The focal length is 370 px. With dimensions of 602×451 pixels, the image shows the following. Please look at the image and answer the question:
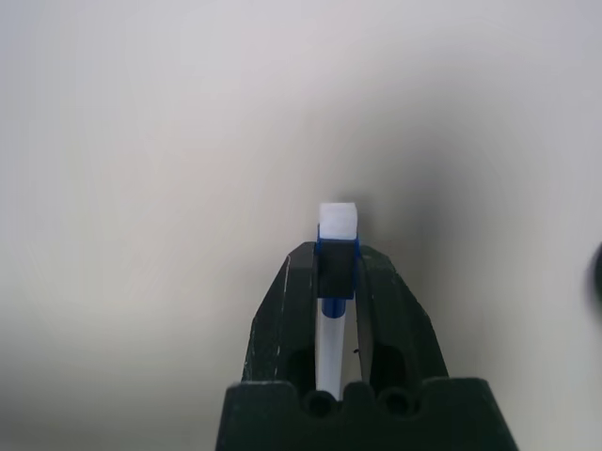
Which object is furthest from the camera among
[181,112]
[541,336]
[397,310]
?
[541,336]

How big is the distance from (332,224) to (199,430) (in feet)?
0.395

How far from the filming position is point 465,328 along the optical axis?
15.0 cm

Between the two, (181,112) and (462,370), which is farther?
(462,370)

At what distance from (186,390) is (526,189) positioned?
6.18 inches

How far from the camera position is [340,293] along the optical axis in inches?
4.75

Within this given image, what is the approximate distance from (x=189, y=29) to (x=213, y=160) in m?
0.041

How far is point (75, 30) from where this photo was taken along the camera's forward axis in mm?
114

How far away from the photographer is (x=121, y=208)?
13.2 cm

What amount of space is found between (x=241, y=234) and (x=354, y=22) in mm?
80

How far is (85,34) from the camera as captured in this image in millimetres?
115

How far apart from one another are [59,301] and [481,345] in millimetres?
171

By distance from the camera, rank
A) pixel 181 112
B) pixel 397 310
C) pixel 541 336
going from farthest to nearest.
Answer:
pixel 541 336
pixel 181 112
pixel 397 310

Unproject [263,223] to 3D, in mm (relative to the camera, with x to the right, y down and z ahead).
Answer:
(-12, 0, 135)

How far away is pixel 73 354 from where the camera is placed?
15.2cm

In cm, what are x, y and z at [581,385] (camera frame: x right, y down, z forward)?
(12.4, 7.1, 16.0)

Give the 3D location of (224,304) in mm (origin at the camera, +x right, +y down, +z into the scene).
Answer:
(-28, 32, 145)

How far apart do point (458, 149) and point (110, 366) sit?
0.162m

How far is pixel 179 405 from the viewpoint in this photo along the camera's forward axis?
6.35 inches

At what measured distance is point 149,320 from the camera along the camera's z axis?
0.483 feet

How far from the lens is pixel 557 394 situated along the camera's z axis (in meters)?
0.161

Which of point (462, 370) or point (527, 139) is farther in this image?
point (462, 370)
